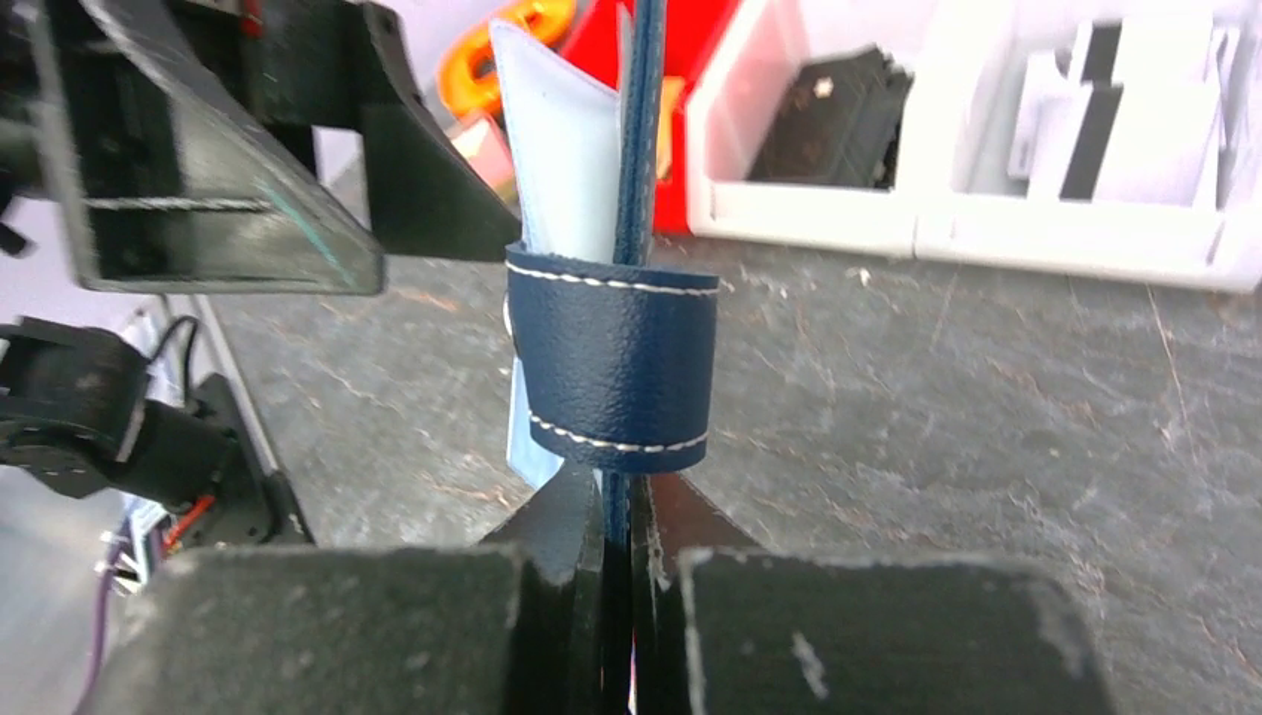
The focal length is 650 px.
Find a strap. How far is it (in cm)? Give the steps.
Location: (610, 323)
Edge pixels: (597, 466), (614, 266)
Span in pixels = sqrt((614 - 597)^2 + (466 - 266)^2) = 201 px
Actual span: about 2.6 cm
Depth = focal length * actual span / span in pixels = 650 * 2.6 / 201 = 8.4 cm
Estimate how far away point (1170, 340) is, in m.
0.261
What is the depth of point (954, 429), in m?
0.279
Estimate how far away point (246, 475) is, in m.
0.451
